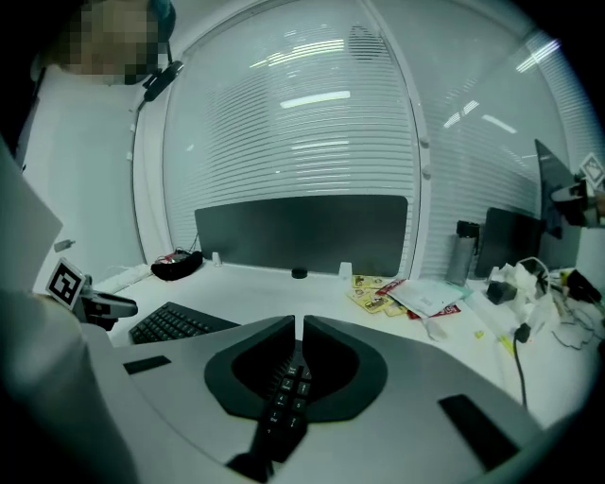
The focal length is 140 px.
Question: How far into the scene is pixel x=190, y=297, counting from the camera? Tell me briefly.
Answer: Around 35.2 cm.

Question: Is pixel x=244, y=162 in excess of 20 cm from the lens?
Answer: Yes.

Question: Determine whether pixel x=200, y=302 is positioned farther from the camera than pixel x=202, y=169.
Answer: No.

